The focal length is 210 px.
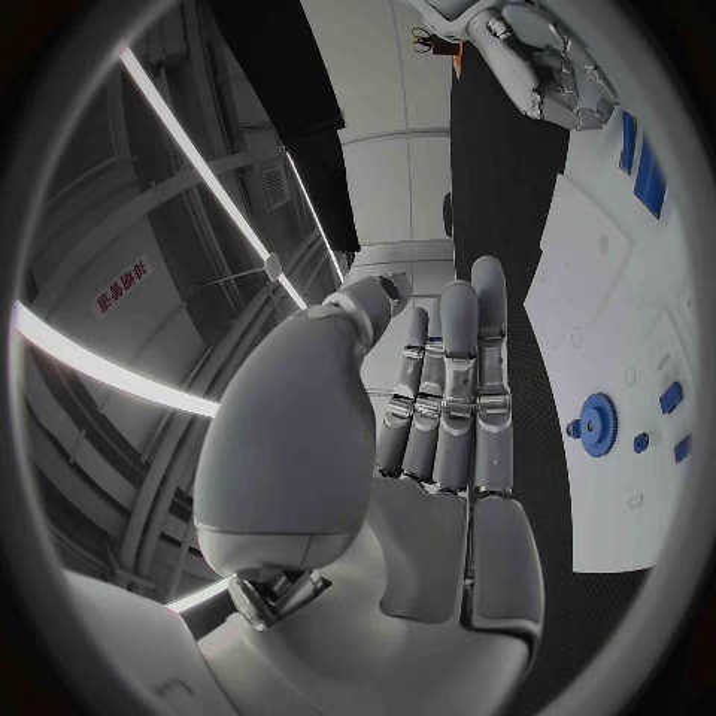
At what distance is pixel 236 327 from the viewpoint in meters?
2.302

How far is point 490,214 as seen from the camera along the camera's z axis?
0.434m

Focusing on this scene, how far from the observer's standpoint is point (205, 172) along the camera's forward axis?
1.239 metres

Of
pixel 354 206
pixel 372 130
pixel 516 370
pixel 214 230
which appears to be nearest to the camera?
pixel 516 370

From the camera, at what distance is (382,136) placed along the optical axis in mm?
1142

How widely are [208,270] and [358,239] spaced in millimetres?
2181

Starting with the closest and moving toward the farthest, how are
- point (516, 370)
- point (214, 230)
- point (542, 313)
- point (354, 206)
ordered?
1. point (542, 313)
2. point (516, 370)
3. point (354, 206)
4. point (214, 230)

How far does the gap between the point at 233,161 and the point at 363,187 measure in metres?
1.899

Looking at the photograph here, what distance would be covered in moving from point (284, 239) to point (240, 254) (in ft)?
4.666

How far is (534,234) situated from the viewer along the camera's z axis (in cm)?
24.2

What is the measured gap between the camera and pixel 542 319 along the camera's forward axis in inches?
9.78

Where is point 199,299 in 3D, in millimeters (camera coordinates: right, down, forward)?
(-2166, -634, 2168)

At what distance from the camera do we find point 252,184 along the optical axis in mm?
2614

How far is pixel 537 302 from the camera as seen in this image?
25.8cm

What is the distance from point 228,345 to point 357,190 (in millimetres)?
1972

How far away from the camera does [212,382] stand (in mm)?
1997

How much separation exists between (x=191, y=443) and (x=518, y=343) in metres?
2.443

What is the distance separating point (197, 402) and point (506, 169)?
5.973ft

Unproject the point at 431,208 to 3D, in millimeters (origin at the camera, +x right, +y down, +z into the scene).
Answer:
(610, -1046, 1529)

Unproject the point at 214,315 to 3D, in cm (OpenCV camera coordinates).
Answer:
(-208.1, -48.6, 241.3)

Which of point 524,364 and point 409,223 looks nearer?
point 524,364

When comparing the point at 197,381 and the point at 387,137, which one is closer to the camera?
the point at 387,137
